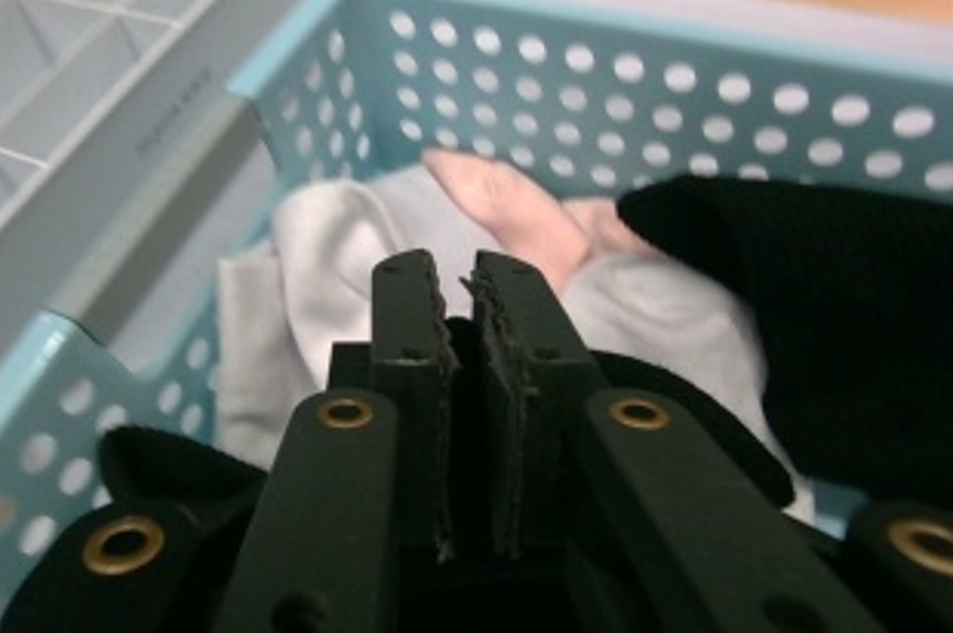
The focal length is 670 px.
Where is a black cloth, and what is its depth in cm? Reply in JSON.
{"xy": [856, 268], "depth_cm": 17.3}
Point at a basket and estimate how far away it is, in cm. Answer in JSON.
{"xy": [616, 102], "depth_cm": 21.1}
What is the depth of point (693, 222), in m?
0.191
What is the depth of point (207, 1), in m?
0.229
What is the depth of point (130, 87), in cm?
20.8
